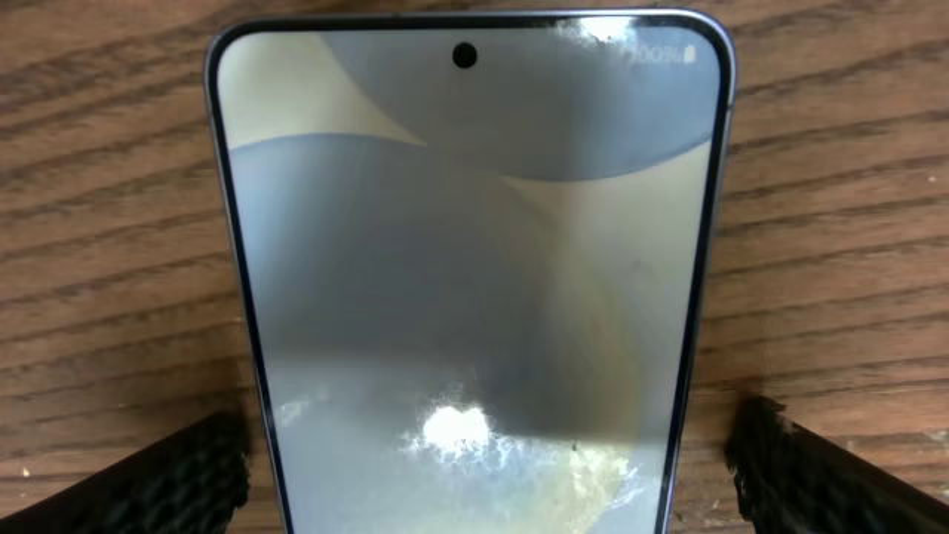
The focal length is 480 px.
<question>Depth reading at the phone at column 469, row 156?
(A) 3.7cm
(B) 5.2cm
(C) 7.4cm</question>
<answer>C</answer>
<question>Can you confirm the jaws are lined up with the phone to within 3.4cm?
(A) Yes
(B) No</question>
<answer>B</answer>
